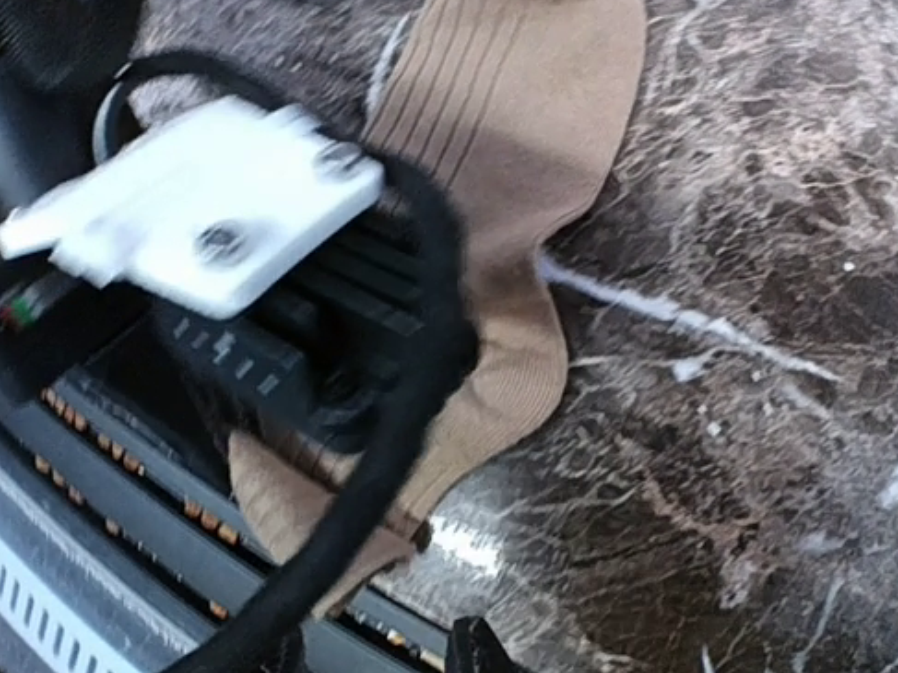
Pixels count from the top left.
Query: State whether the tan ribbed sock appears left or right of the gripper.
(a) right
(b) left
Result: (a) right
Query: How much does the wrist need to advance for the fingertips to be even with the tan ribbed sock?
(a) 8.4 cm
(b) 4.9 cm
(c) 14.4 cm
Result: (c) 14.4 cm
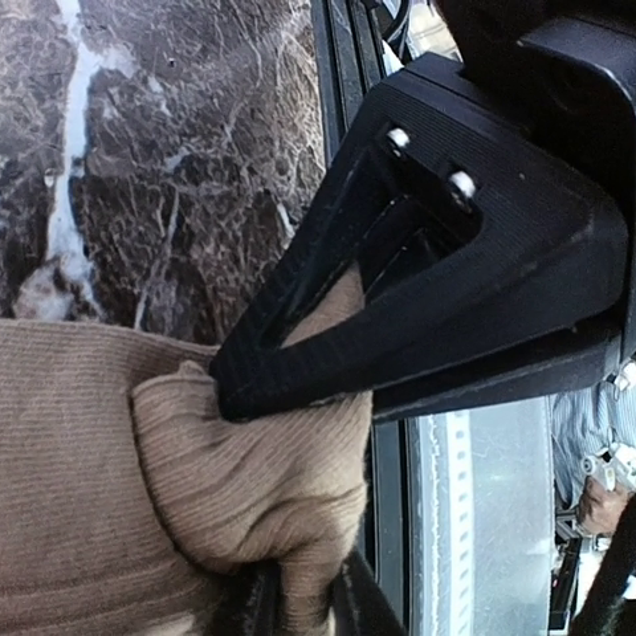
Query: State whether the plain tan ribbed sock seen at (69, 490) appears left or right of the gripper.
(a) right
(b) left
Result: (b) left
